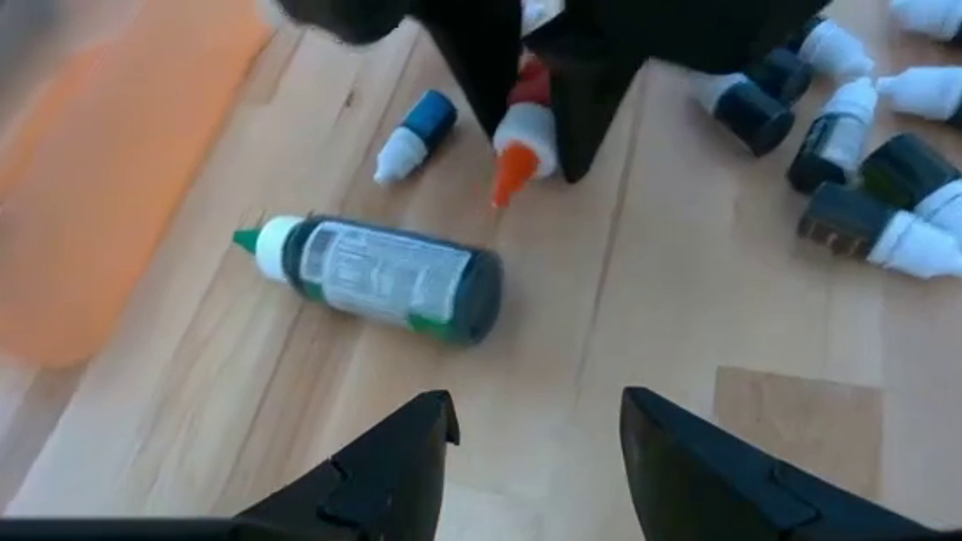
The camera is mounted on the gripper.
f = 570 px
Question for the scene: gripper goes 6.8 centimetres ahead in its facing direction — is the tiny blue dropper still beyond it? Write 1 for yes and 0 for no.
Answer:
1
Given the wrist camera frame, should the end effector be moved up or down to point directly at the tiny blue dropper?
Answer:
up
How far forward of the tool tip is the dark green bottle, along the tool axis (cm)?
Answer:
8.8 centimetres
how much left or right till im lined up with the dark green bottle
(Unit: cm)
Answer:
4.3 centimetres left
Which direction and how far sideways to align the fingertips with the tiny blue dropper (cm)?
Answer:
4.1 centimetres left
